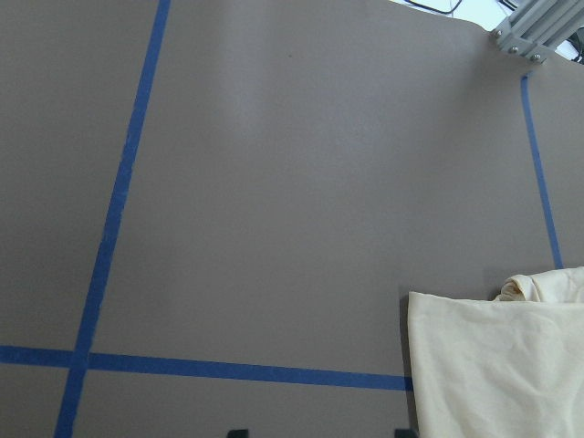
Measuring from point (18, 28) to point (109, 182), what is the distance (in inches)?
5.92

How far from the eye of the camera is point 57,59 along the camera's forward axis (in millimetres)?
332

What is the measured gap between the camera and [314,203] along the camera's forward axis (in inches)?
13.89

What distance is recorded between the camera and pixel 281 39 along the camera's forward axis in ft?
1.34

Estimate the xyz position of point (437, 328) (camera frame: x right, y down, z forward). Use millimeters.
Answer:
(115, 85, 335)

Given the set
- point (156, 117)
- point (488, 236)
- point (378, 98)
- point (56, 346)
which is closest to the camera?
point (56, 346)

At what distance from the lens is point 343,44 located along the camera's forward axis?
0.43 m

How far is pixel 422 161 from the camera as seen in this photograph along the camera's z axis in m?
0.41

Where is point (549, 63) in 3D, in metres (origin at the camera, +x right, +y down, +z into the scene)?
(0.321, -0.197, 0.526)

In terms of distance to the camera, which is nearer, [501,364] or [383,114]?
[501,364]

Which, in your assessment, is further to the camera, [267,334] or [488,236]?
[488,236]

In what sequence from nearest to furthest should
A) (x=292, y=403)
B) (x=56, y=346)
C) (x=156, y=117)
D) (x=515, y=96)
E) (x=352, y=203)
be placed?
(x=56, y=346), (x=292, y=403), (x=156, y=117), (x=352, y=203), (x=515, y=96)

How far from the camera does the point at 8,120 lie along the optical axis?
0.30 meters

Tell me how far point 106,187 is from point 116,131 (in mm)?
47

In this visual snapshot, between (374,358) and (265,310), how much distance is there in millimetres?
90

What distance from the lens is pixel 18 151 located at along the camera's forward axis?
0.976 ft

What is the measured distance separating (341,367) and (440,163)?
0.720 ft

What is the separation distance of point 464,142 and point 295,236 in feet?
0.71

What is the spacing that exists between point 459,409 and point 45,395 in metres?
0.28

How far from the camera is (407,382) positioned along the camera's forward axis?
318 millimetres

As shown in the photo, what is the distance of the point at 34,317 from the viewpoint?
0.26m

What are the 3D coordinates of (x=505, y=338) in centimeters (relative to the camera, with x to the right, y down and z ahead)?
(17.6, 9.6, 35.1)
